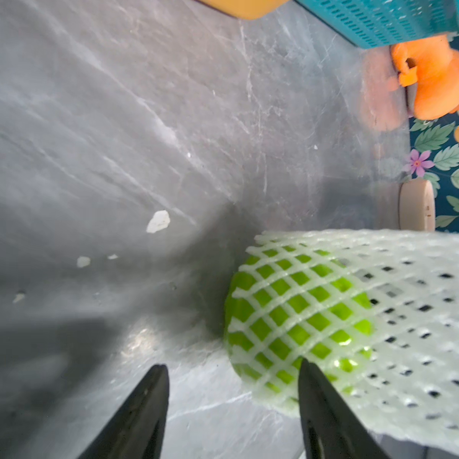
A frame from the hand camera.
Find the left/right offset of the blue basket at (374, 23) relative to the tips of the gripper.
Right by 13.7 cm

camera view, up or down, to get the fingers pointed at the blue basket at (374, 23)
Up

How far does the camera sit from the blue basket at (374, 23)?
25.7 cm

